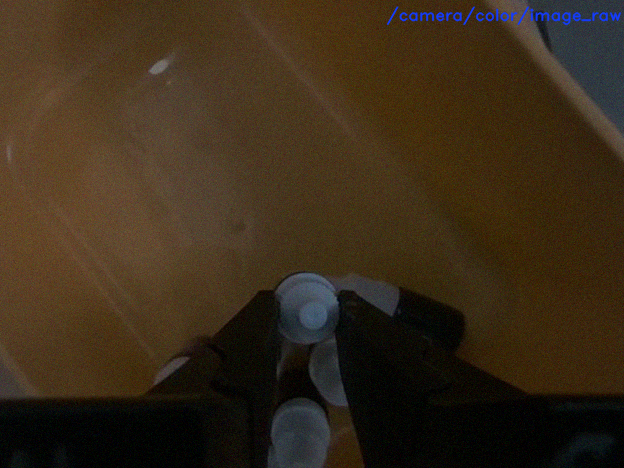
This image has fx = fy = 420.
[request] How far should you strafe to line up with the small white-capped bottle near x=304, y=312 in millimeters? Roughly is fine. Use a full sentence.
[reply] The sideways correction needed to align the end effector with the small white-capped bottle near x=304, y=312 is 2 mm to the left.
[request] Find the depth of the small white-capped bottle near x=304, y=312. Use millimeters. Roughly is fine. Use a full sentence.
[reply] The camera depth at the small white-capped bottle near x=304, y=312 is 103 mm.
